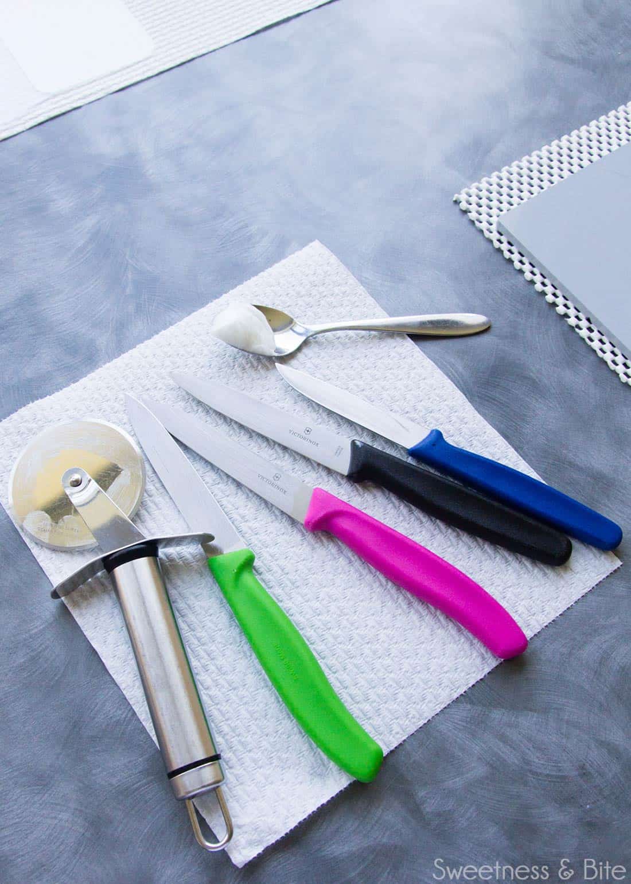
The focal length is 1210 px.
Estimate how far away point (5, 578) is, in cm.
52.7
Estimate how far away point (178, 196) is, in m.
0.607
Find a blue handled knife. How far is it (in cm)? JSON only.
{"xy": [464, 463], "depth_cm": 52.4}
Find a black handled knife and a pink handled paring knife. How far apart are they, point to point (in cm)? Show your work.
Black handled knife: at (387, 475), depth ≈ 52.2 cm
Pink handled paring knife: at (355, 535), depth ≈ 51.0 cm
Difference across the image ≈ 2.9 cm
Depth difference = 52.2 − 51.0 = 1.2 cm
Total distance = √(difference across the image² + depth difference²) = √(2.9² + 1.2²) = 3.1 cm
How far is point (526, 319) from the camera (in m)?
0.576
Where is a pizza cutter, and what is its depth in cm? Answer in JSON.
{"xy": [101, 512], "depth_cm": 51.2}
